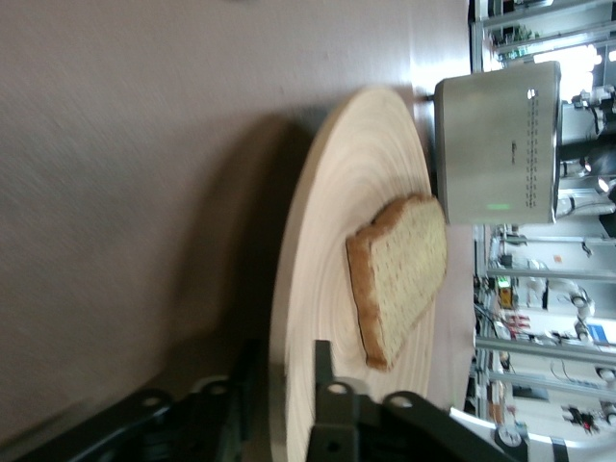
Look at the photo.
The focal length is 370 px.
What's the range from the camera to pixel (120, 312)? 12.6 centimeters
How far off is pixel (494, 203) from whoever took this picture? 59.3 centimeters
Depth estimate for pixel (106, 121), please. 12.1 centimeters
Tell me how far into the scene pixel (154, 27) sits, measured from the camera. 13.7 centimeters
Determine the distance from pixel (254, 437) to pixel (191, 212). 12.2 centimeters
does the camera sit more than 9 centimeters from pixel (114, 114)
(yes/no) yes
